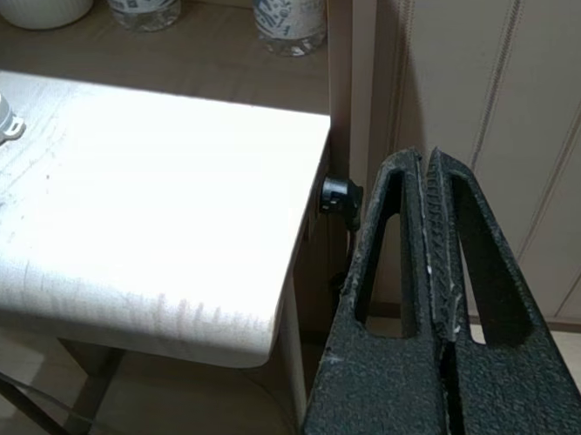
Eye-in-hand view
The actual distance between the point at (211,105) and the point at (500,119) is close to 0.364 m.
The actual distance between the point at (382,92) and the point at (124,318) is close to 0.413 m.
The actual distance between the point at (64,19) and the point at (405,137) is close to 0.403 m.
